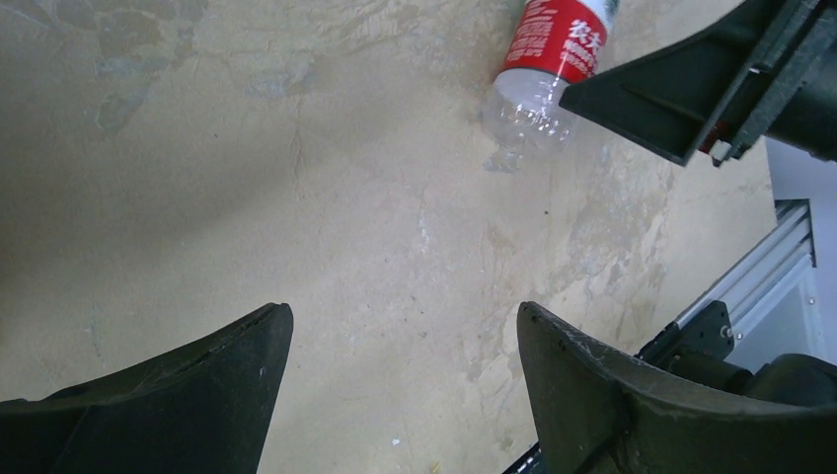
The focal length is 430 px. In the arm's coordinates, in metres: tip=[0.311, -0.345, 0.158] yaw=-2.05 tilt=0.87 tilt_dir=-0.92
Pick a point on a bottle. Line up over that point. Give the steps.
Bottle: at (565, 27)
Spot straight below the gripper: (313, 263)
Error right in the picture ~ 0.144 m
Error up in the picture ~ 0.149 m
Picture right, in the arm's axes = (cos(yaw), sin(yaw)) = (cos(-2.05), sin(-2.05)) = (-0.461, -0.887)
Picture up, in the arm's axes = (-sin(yaw), cos(yaw)) = (0.887, -0.461)
Move = error right * picture right + error up * picture up = 0.144 * (-0.461, -0.887) + 0.149 * (0.887, -0.461) = (0.066, -0.196) m
New position = tip + move = (0.311, -0.345) + (0.066, -0.196) = (0.377, -0.541) m
Length of the move = sqrt(0.066**2 + (-0.196)**2) = 0.207 m
Already lined up (within 0.02 m)? 0.207 >= 0.02, so no
